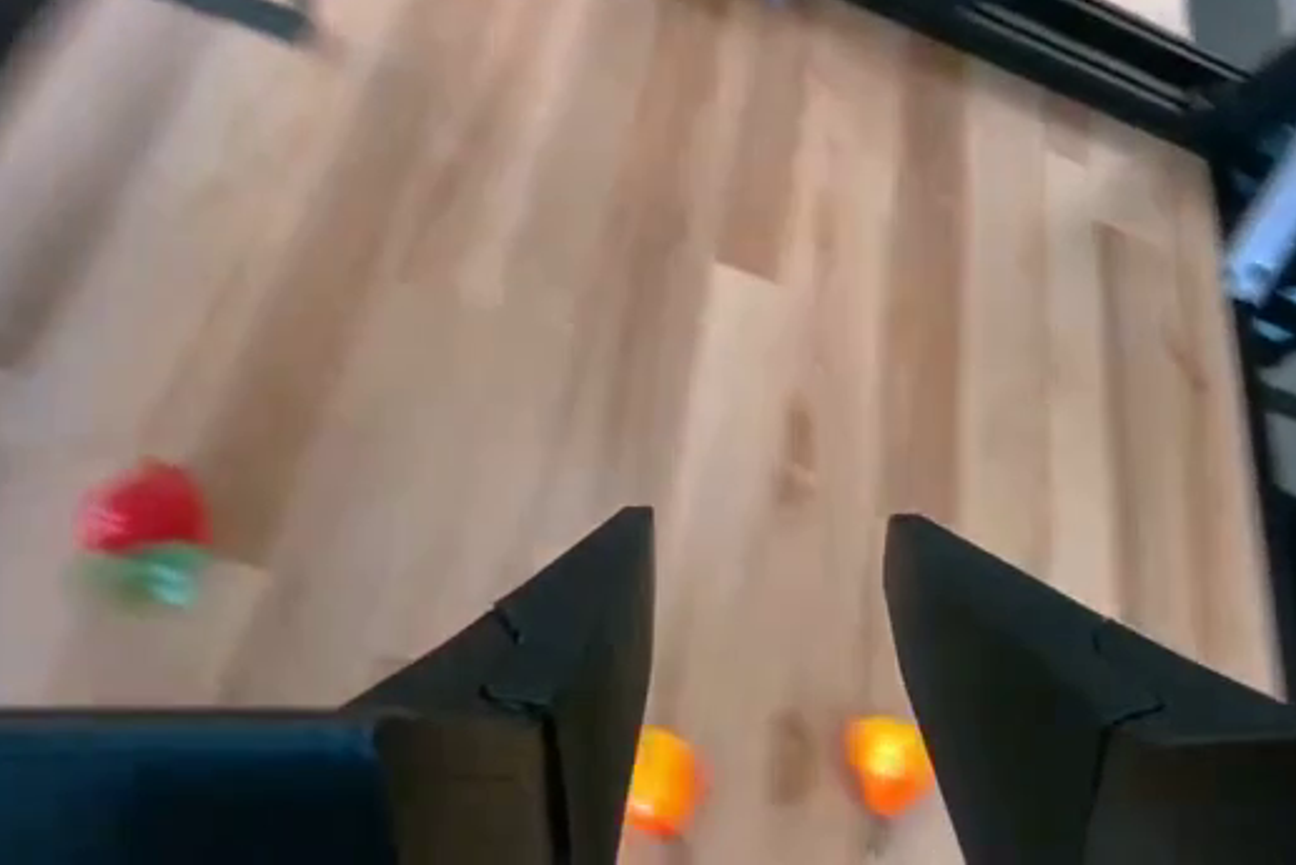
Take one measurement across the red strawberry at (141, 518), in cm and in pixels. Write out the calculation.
Real size: about 2.3 cm
Opposite edges: (137, 471), (144, 546)
Size in pixels = sqrt((144 - 137)^2 + (546 - 471)^2) = 75 px
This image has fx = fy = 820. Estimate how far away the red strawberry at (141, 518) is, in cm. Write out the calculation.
Depth = focal length * real size / size in pixels = 820 * 2.3 / 75 = 25.1 cm
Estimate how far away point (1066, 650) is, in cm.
6.8
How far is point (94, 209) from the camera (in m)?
0.29
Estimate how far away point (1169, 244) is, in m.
0.49
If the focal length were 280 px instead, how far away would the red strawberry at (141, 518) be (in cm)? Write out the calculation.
Depth = focal length * real size / size in pixels = 280 * 2.3 / 75 = 8.6 cm
